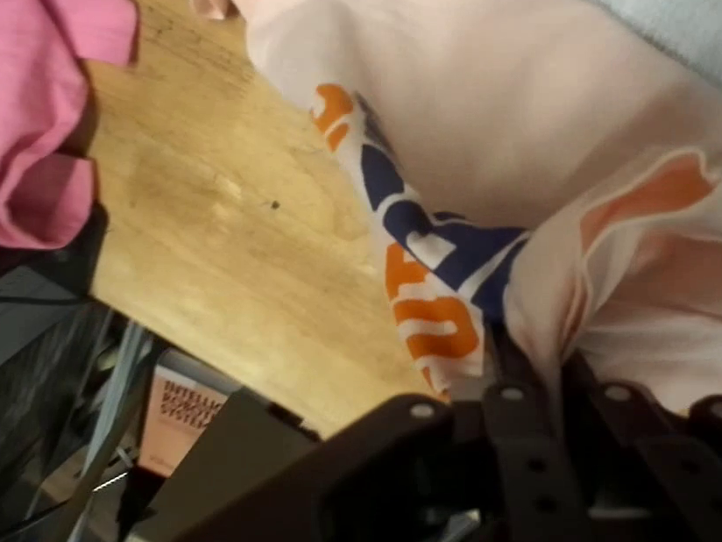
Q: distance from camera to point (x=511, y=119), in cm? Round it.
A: ~26 cm
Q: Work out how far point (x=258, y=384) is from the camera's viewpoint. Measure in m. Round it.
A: ~0.48 m
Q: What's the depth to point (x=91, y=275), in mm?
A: ~471 mm
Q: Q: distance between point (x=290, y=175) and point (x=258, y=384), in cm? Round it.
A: ~17 cm
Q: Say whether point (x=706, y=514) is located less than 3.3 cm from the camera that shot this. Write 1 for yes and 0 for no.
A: 0
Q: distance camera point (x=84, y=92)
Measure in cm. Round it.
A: ~39 cm
